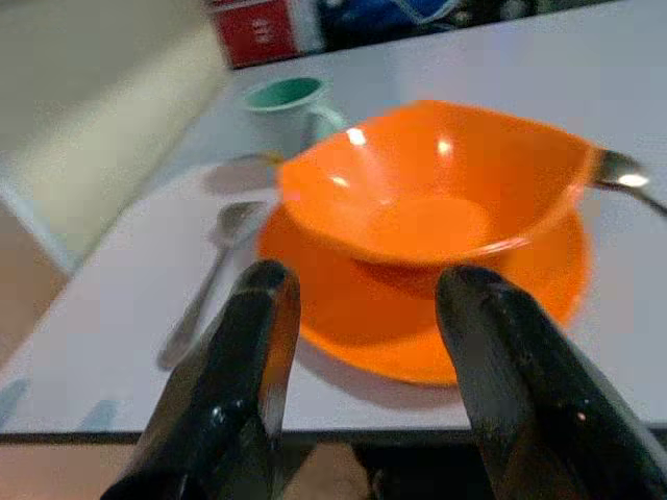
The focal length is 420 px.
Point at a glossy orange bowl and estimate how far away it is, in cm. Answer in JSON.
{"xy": [438, 182], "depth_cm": 34.2}
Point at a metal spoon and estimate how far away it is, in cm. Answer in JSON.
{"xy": [203, 288], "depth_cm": 32.5}
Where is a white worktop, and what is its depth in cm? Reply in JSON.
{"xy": [125, 366], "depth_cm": 28.1}
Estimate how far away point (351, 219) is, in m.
0.320
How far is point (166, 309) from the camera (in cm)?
31.6
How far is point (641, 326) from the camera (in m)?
0.224
